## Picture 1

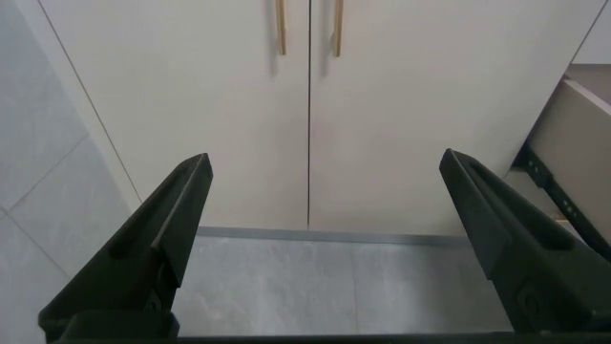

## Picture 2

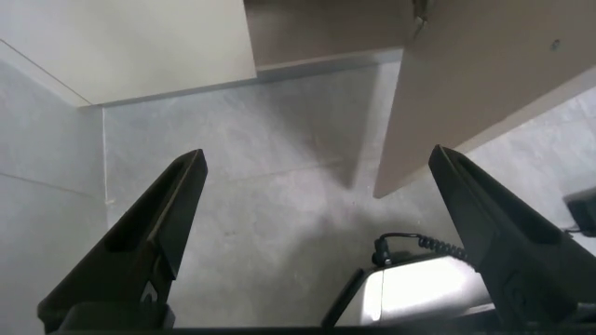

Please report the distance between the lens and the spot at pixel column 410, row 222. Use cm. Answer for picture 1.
Maybe 69.8 cm.
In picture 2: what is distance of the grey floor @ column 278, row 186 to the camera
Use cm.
Depth: 76.6 cm.
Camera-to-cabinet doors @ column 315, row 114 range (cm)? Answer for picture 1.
The camera is 52.2 cm from the cabinet doors @ column 315, row 114.
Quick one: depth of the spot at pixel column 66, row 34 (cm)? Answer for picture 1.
Roughly 45.4 cm from the viewpoint.
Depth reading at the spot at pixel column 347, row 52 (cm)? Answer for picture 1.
Maybe 44.9 cm.
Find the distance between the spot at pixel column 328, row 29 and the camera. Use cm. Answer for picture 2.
Roughly 69.2 cm from the viewpoint.
